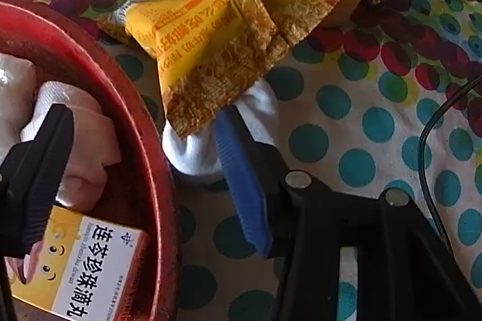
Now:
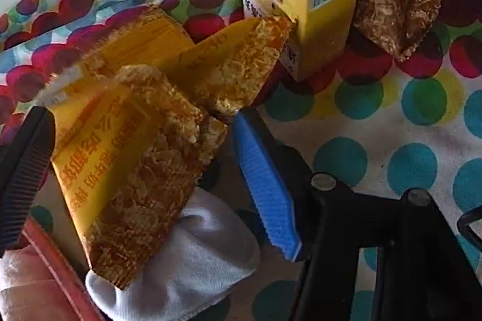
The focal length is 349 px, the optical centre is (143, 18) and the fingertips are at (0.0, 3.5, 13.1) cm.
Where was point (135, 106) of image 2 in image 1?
[233, 7]
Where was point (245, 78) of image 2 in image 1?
[308, 16]
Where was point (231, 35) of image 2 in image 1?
out of view
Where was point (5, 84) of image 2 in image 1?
out of view
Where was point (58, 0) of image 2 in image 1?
out of view
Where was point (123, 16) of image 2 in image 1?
out of view
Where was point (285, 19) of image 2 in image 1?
out of view
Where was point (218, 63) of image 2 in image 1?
[290, 2]
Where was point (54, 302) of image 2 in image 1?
[103, 132]
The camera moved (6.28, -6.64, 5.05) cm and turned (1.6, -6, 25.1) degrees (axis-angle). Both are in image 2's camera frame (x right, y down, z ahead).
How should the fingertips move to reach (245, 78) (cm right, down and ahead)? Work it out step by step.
Match in image 1: (308, 16)
Lens distortion: too large to triangulate
Depth: about 12.3 cm
Right of the camera: about 3.8 cm
Down from the camera: about 2.2 cm
Offset = (right, down, depth) - fingertips = (3.8, 2.2, 12.3) - (0.0, 3.5, 13.1) = (3.8, -1.3, -0.8) cm
Is that point where the fingertips would close? maybe
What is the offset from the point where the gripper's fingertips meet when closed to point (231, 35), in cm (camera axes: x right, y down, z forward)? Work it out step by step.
Match in image 1: out of view, so can't triangulate
Depth: about 13.3 cm
Right of the camera = (x - centre x) * depth / focal length = (231 - 143) * 13.3 / 349 = 3.4 cm
Down from the camera = (y - centre y) * depth / focal length = (35 - 18) * 13.3 / 349 = 0.6 cm
Offset = (right, down, depth) - fingertips = (3.4, 0.6, 13.3) - (0.0, 3.5, 13.1) = (3.4, -2.9, 0.2) cm
Is that point where the fingertips would close? no
